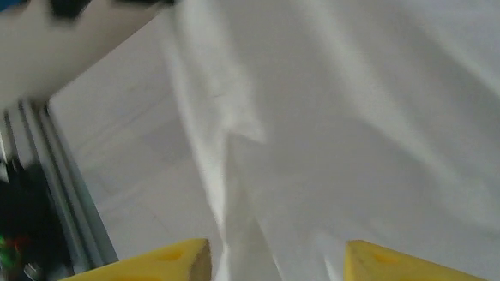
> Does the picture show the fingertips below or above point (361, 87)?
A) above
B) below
B
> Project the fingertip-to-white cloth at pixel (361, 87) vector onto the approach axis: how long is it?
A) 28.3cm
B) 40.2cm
A
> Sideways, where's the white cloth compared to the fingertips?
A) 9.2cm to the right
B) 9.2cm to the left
A
